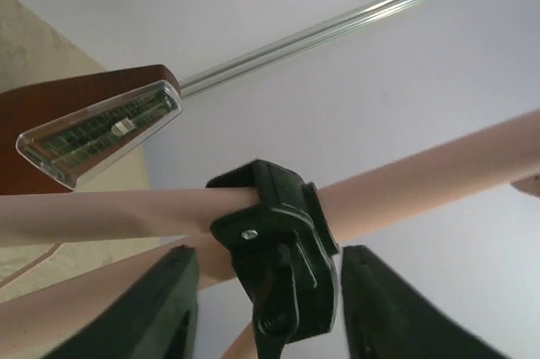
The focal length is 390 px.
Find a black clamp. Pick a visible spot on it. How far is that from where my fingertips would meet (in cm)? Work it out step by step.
Where the fingertips would meet: pixel (268, 267), depth ≈ 9.5 cm
Black clamp: pixel (277, 253), depth ≈ 11.3 cm
Forward = object depth - fingertip depth = 11.3 - 9.5 = 1.8 cm
Right of the fingertips ≈ 0.3 cm
Down from the fingertips ≈ 0.2 cm
Total distance = √(forward² + right² + down²) = √(1.8² + 0.3² + 0.2²) = 1.8 cm
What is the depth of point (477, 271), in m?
0.605
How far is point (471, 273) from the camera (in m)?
0.606
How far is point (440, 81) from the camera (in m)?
0.722
